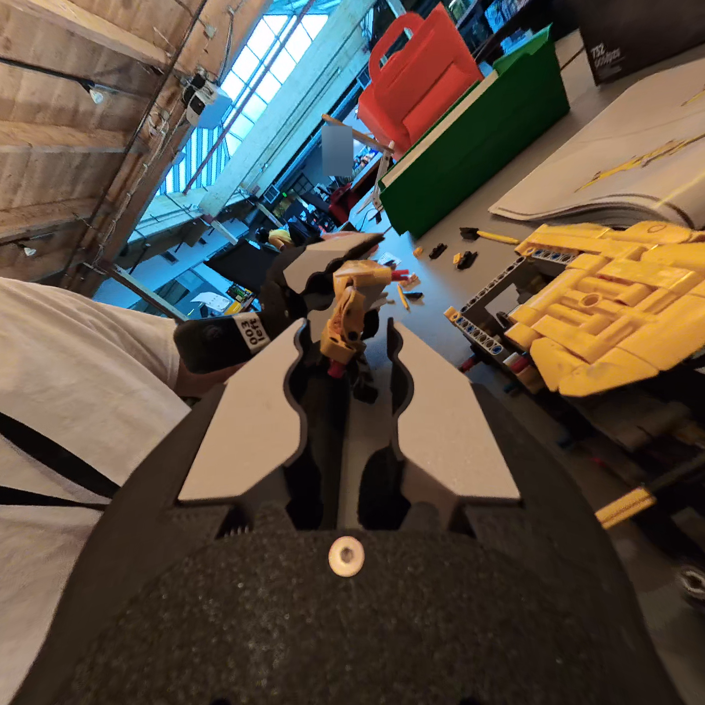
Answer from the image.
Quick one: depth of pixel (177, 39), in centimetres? around 372.1 cm
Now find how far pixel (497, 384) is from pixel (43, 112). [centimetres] around 508.4 cm
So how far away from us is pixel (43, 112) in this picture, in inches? around 121.7 in
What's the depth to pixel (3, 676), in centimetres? around 17.5 cm
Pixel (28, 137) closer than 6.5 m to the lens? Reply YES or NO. YES
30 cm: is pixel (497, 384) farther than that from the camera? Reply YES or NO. NO
